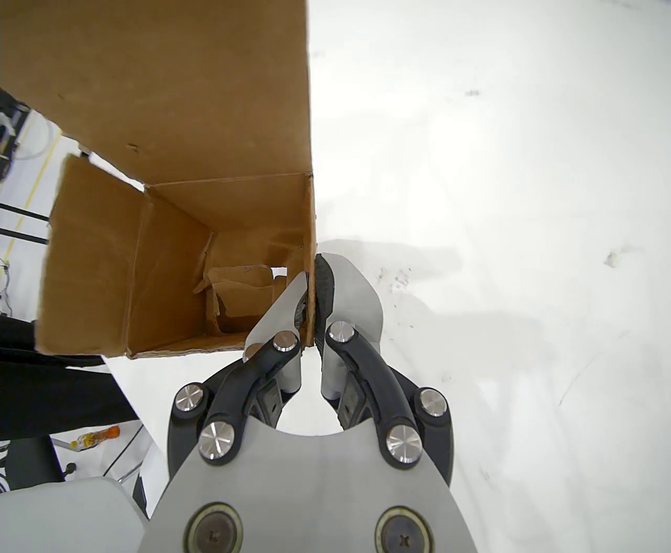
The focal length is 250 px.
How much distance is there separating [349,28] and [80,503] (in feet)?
2.091

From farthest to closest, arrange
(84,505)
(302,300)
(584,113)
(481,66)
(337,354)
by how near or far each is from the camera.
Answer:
(84,505) → (481,66) → (584,113) → (302,300) → (337,354)

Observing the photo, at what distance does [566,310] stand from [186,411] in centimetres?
21.2

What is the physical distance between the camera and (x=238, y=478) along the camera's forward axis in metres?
0.054

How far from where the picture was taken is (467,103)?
20.6cm

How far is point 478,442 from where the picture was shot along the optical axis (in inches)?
6.39

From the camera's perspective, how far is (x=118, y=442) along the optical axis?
3.879 ft

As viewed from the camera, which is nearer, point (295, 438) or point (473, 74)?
point (295, 438)

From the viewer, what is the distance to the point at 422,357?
0.185 m

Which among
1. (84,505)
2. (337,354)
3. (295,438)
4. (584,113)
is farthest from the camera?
(84,505)

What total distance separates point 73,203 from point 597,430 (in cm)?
30.4

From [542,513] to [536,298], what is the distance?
13.1 centimetres

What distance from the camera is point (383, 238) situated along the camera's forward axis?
0.212 m

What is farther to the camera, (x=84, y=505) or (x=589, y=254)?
(x=84, y=505)

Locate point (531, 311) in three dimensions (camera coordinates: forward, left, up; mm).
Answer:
(165, -136, -25)

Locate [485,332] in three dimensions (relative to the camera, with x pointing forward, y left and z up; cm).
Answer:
(17.3, -10.9, -4.0)

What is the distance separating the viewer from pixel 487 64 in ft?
0.671

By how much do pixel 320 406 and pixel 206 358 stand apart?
0.416 ft

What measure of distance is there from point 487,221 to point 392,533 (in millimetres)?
195

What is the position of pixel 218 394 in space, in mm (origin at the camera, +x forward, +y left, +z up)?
(69, 29, -32)

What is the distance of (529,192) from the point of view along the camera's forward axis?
6.97 inches

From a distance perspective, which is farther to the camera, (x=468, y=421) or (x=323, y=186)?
(x=323, y=186)

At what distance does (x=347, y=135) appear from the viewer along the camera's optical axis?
24.5cm
